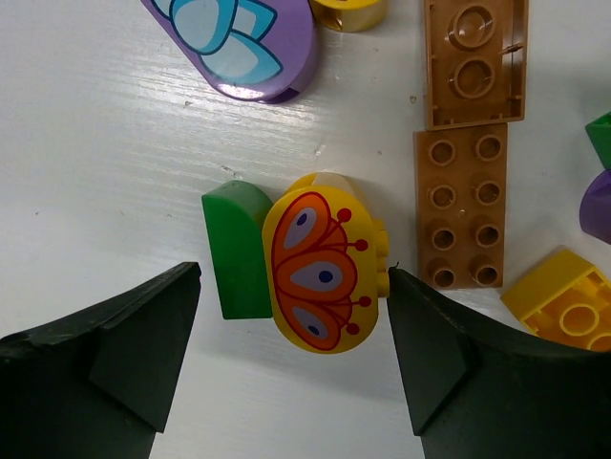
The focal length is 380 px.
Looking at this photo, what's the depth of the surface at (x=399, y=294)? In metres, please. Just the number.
0.13

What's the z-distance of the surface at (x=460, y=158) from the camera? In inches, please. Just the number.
5

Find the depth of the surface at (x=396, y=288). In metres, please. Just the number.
0.13

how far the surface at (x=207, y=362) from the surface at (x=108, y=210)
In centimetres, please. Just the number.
8

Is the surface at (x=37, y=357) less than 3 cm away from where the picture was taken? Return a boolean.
false

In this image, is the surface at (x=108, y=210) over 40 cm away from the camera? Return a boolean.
false

